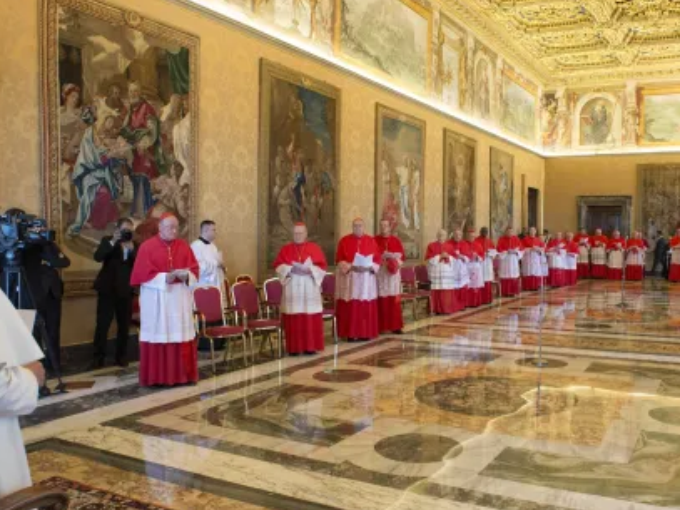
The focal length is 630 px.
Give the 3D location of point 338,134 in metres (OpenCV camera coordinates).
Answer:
(0.00, -2.45, 13.06)

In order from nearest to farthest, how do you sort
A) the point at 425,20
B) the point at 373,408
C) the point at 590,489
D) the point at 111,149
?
the point at 590,489
the point at 373,408
the point at 111,149
the point at 425,20

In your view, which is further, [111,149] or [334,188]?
[334,188]

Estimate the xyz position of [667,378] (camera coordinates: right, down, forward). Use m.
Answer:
(4.13, 1.56, 7.50)

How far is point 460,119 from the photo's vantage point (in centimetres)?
1886

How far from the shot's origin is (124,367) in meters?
8.69

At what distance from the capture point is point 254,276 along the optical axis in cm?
1091

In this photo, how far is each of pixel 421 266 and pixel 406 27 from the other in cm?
614

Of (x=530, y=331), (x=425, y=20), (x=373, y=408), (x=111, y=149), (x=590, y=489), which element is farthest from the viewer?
(x=425, y=20)

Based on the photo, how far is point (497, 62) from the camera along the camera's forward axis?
2180 centimetres

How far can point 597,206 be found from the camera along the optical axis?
2685cm

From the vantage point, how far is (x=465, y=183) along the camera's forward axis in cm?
1939

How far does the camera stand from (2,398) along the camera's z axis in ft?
6.82

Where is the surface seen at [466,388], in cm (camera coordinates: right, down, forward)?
(149, 156, 717)

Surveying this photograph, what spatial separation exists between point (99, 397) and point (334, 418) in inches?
108

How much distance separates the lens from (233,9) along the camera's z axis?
1060 centimetres

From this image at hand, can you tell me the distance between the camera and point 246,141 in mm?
10748

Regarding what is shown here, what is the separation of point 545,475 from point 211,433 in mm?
2962

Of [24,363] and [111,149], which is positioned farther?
[111,149]

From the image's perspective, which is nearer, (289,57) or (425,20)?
(289,57)

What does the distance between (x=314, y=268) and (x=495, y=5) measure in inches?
504

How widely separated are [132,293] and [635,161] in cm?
2307

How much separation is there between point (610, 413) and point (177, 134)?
6.96m
